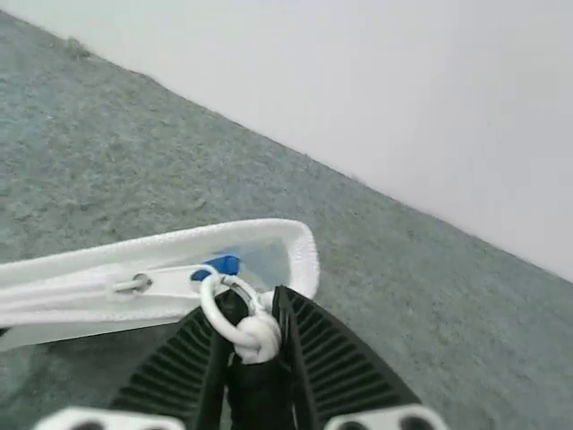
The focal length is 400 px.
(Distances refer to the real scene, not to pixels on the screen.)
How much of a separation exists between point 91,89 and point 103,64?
0.060 m

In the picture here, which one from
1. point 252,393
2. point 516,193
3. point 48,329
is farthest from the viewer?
point 516,193

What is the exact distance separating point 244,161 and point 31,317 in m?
0.339

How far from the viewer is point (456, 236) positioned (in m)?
0.486

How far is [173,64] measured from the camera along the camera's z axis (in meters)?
0.500

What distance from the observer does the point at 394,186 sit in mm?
494

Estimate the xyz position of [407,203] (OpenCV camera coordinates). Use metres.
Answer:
(0.140, -0.014, 0.500)

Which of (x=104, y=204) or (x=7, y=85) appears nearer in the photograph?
(x=104, y=204)

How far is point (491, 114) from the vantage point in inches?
16.11

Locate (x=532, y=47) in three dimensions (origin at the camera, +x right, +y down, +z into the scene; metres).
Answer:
(0.212, -0.151, 0.362)

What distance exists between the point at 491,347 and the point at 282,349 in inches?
13.36

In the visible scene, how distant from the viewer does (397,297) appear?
0.392 meters

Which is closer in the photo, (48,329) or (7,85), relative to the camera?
(48,329)

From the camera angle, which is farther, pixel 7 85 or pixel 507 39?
pixel 7 85

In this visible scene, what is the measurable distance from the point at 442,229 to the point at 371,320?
18.2 cm

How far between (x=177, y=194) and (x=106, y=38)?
0.258 metres

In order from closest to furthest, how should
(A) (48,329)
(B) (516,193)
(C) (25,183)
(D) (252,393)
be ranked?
(D) (252,393) → (A) (48,329) → (C) (25,183) → (B) (516,193)

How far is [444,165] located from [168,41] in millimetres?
355

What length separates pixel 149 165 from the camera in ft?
1.382

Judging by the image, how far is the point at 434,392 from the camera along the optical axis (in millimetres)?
331

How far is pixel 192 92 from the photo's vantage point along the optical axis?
51.2cm

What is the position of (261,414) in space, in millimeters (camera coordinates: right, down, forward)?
(-9, 52, 105)

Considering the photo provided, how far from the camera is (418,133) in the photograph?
447mm
